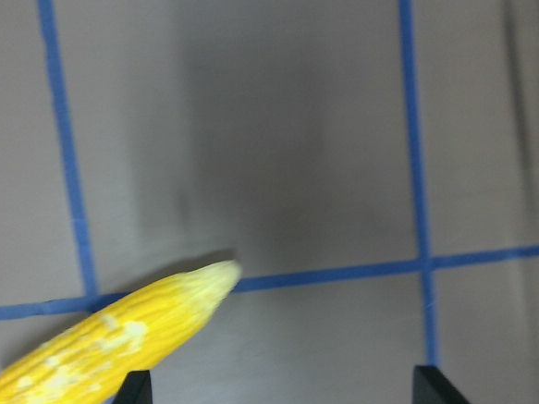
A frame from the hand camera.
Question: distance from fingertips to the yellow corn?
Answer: 16.3 cm.

